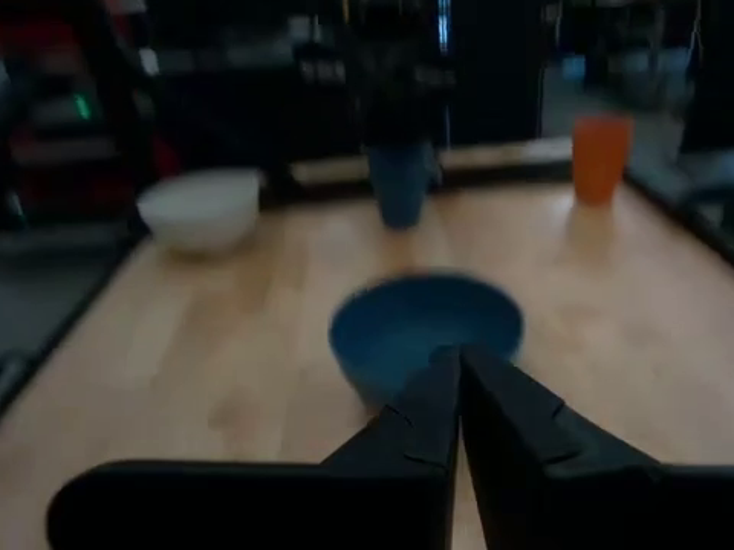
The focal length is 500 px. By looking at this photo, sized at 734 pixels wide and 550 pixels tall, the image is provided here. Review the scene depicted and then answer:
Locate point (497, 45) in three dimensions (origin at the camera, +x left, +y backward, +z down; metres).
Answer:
(-0.358, -1.338, -0.628)

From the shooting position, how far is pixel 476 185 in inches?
30.12

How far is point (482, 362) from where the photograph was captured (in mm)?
90

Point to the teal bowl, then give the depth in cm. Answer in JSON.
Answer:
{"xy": [422, 327], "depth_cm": 43.6}

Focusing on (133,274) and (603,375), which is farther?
(133,274)

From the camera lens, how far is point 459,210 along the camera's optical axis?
2.295 feet

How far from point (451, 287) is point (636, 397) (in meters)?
0.169

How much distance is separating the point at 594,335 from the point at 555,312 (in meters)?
0.047

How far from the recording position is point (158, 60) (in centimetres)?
117.9

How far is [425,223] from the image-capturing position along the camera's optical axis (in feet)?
2.221

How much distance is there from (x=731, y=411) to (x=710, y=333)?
0.091 m

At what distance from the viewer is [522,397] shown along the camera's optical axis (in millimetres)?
74

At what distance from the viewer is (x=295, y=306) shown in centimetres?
55.9

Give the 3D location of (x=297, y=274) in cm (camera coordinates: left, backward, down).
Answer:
(8.4, -61.9, -0.1)

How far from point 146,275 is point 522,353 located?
50.4cm

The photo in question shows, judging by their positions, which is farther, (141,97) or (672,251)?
(141,97)

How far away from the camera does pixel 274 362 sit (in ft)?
1.578

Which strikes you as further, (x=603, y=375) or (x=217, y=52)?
(x=217, y=52)
